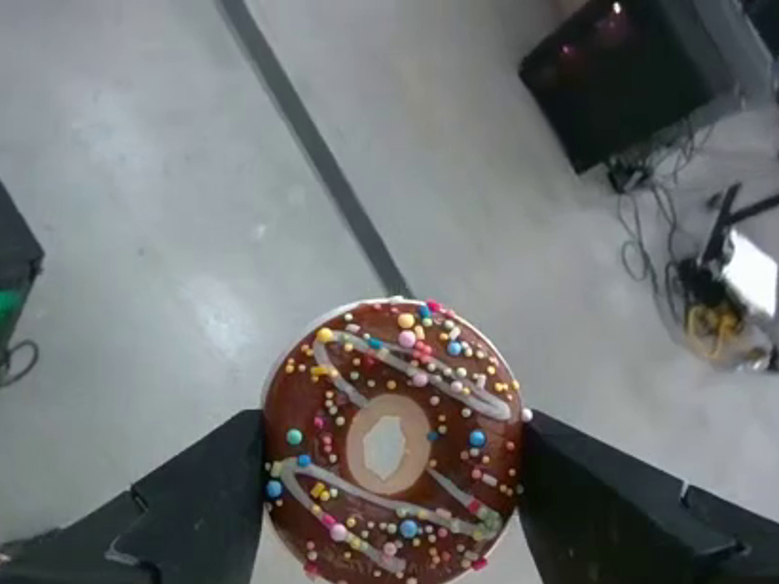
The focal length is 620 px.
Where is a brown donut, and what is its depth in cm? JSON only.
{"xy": [393, 529], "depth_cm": 9.6}
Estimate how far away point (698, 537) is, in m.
0.06
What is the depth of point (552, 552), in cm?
8.9
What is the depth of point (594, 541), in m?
0.08
